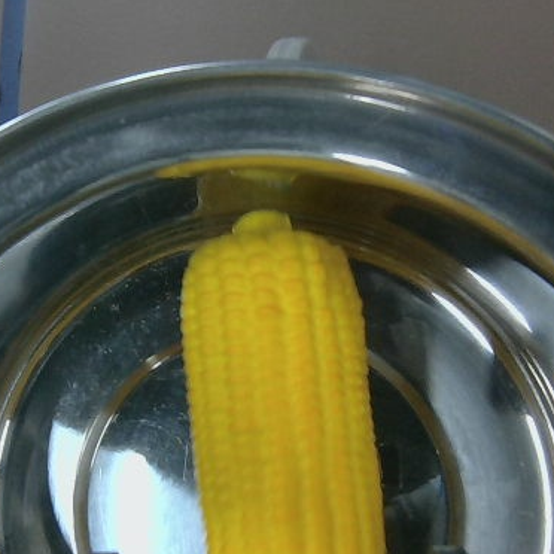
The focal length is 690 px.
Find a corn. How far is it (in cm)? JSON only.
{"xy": [273, 323], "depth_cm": 19.3}
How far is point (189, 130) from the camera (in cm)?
17.1
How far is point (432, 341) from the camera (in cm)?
23.1
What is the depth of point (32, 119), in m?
0.170
